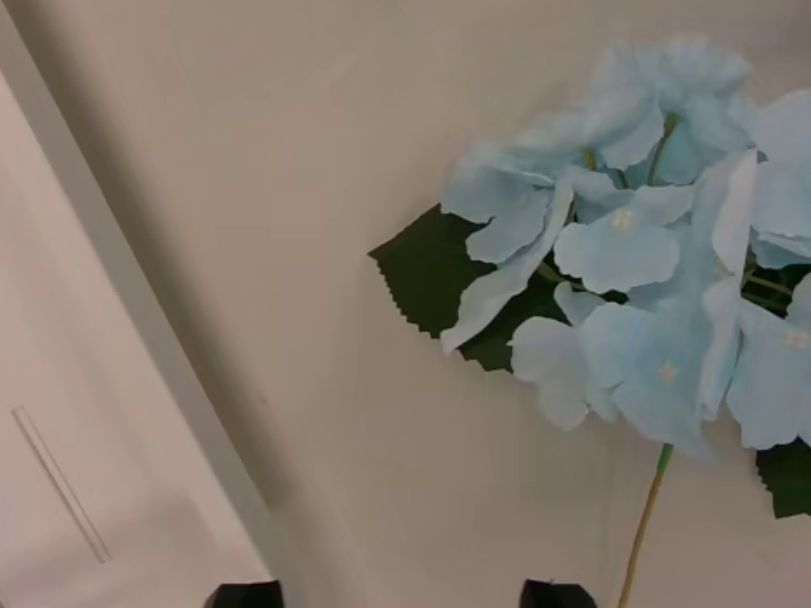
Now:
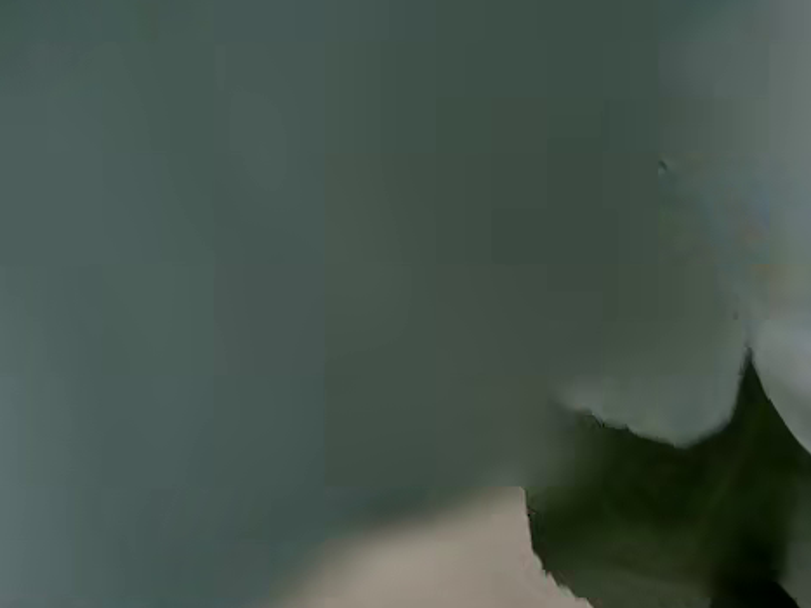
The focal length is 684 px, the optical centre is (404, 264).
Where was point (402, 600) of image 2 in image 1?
[676, 480]
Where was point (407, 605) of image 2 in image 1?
[677, 483]
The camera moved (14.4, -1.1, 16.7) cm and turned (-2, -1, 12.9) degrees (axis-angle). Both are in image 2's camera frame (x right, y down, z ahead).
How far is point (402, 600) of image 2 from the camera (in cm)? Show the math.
In image 1: (676, 480)
Lens distortion: small
Without the rotation = (676, 480) rotated by (2, 1, -12.9) degrees = (726, 389)
Disparity in x = 726 − 402 = 324 px
Pixels from centre = 726 − 404 = 322 px
Depth = (focal length × move right − pixels from centre × move ahead) / disparity = (684 × 14.4 − 322 × 16.7) / 324 = (9849.6 − 5377.4) / 324 = 4472.2 / 324 = 13.8 cm
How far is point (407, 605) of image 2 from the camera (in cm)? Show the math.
In image 1: (677, 483)
Lens distortion: small
Without the rotation = (677, 483) rotated by (2, 1, -12.9) degrees = (728, 391)
Disparity in x = 728 − 407 = 321 px
Pixels from centre = 728 − 404 = 324 px
Depth = (focal length × move right − pixels from centre × move ahead) / disparity = (684 × 14.4 − 324 × 16.7) / 321 = (9849.6 − 5410.8) / 321 = 4438.8 / 321 = 13.8 cm
